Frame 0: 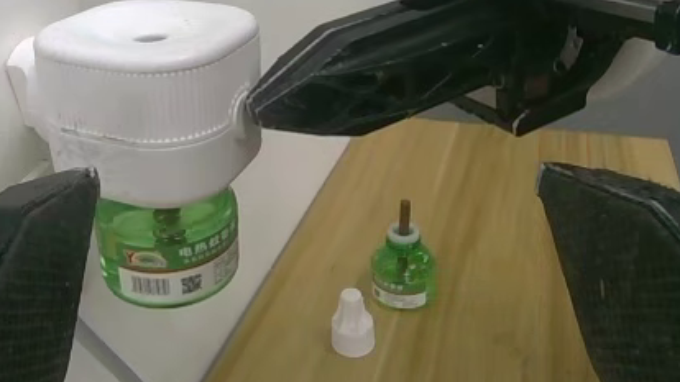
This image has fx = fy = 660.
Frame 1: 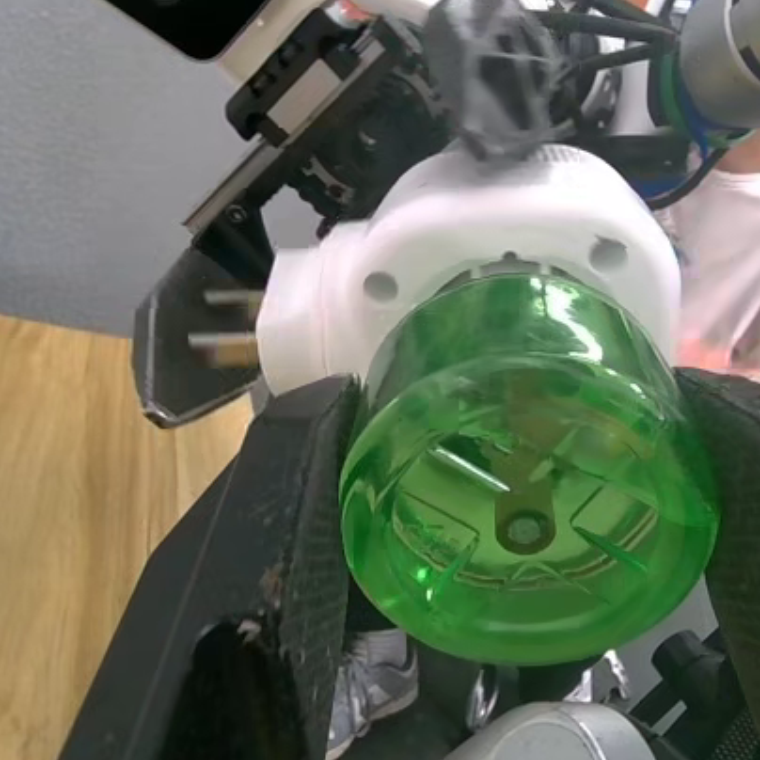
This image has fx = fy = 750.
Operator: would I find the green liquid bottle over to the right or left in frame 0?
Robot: Left
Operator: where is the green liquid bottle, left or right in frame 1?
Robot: Right
